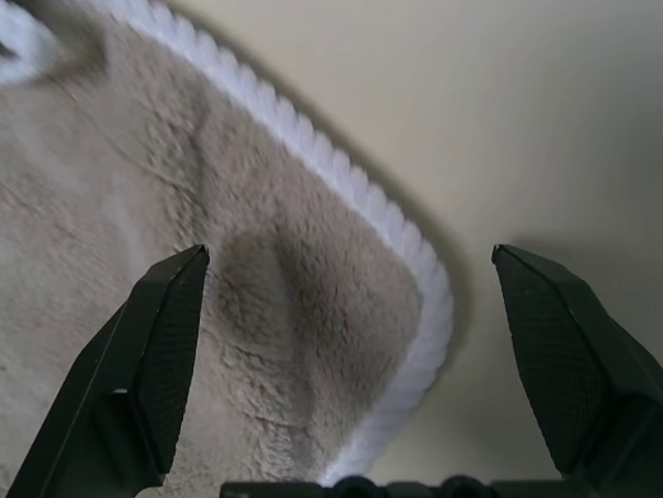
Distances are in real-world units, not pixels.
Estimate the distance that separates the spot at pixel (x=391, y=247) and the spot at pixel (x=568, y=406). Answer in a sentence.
My estimate is 66 mm.
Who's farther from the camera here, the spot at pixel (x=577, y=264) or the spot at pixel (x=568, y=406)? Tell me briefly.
the spot at pixel (x=577, y=264)
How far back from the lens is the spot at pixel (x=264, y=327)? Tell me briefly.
Somewhere near 153 mm.
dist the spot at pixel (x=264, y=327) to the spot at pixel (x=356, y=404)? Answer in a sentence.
I get 38 mm.
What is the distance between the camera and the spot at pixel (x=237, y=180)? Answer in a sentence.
I'd estimate 147 mm.
